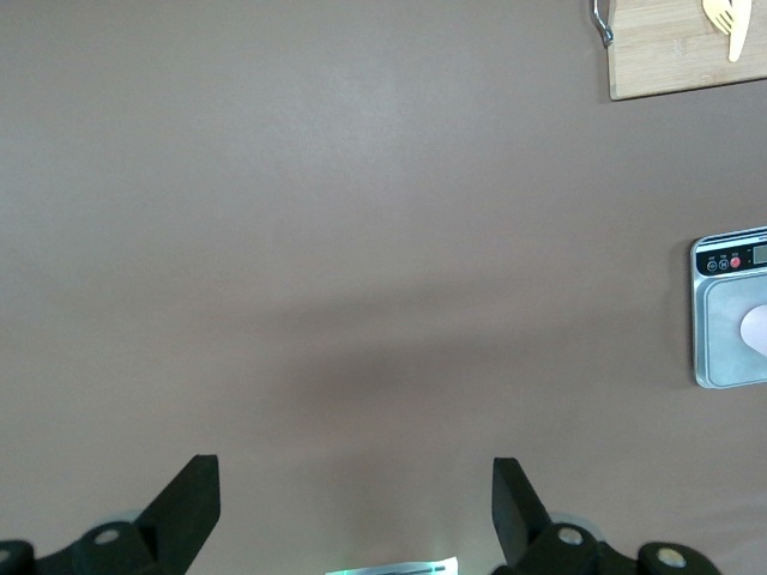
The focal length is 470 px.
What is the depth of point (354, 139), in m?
0.546
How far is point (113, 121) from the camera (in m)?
0.534
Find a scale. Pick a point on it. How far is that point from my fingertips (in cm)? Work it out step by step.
Where the fingertips would meet: at (358, 468), depth ≈ 16.4 cm
Scale: at (728, 266), depth ≈ 57.1 cm
Ahead = object depth − fingertip depth = 57.1 − 16.4 = 40.7 cm
Right of the fingertips ≈ 43.3 cm
Down from the fingertips ≈ -9.5 cm
Total distance = √(ahead² + right² + down²) = √(40.7² + 43.3² + (-9.5)²) = 60.2 cm
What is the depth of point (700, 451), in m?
0.644
